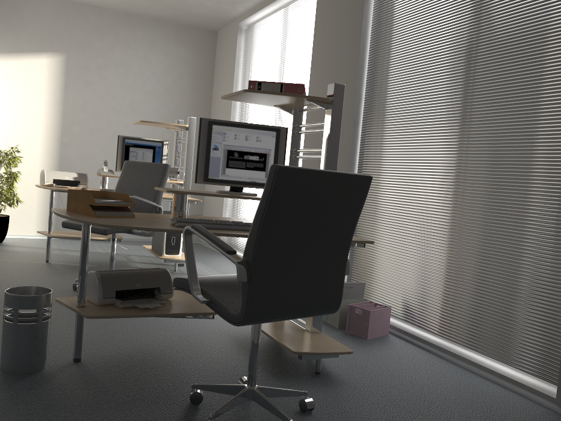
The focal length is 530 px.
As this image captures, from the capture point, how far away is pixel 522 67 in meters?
3.00

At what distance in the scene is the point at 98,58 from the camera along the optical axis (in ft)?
22.3

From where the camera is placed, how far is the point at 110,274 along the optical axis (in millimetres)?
2749

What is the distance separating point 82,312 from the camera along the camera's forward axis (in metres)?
2.55

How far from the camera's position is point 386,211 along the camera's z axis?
3996mm

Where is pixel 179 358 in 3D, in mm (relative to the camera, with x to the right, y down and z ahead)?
(-543, 789, 2849)

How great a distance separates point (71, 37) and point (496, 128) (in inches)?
216

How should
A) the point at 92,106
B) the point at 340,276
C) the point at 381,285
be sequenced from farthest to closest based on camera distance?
the point at 92,106
the point at 381,285
the point at 340,276

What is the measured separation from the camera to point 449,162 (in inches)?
136

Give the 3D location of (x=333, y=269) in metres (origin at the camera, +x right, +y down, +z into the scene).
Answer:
(0.21, 0.24, 2.14)

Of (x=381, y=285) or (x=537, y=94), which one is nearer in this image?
(x=537, y=94)

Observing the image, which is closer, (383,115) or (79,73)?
(383,115)

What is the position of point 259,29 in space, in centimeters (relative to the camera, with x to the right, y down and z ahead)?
(-25, -217, 637)

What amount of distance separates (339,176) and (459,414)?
1312 mm

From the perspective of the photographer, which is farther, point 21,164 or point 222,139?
point 21,164

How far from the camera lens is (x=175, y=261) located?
208 inches

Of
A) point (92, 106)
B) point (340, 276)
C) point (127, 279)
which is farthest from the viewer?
point (92, 106)

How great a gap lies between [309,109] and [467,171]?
1049 millimetres

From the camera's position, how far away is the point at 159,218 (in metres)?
2.87

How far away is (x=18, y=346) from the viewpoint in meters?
2.42

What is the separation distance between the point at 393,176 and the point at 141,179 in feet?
6.70

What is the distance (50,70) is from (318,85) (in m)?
3.66

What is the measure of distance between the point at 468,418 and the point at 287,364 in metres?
0.95
